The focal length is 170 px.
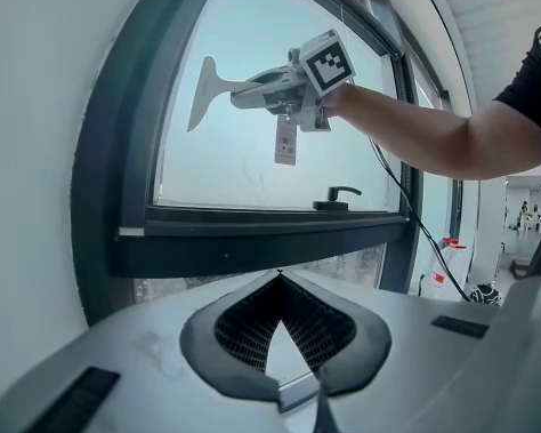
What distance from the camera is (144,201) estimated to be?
0.636 feet

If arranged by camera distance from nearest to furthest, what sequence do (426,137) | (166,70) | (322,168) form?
(166,70) → (426,137) → (322,168)

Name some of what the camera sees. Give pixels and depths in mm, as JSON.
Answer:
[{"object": "squeegee", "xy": [207, 95], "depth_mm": 236}]

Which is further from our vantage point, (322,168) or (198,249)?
(322,168)

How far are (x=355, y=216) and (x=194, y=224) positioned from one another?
0.397 m

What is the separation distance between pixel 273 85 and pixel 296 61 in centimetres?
5.3

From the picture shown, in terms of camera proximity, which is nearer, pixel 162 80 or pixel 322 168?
pixel 162 80

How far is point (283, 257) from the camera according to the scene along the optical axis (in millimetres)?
342

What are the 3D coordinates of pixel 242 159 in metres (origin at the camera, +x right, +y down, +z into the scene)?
(-0.057, -0.114, 0.331)

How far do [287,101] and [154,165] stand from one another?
0.726 feet

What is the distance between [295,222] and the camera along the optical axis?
34.9 cm

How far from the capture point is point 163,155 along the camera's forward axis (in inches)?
9.99

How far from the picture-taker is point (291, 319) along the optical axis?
4.08 inches

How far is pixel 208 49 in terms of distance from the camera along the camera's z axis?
247mm

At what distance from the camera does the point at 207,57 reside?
22.7 cm

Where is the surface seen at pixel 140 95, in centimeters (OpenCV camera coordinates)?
(-17.2, -14.9, 15.9)

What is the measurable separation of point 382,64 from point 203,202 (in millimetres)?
940

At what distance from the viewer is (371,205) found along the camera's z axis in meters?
0.562
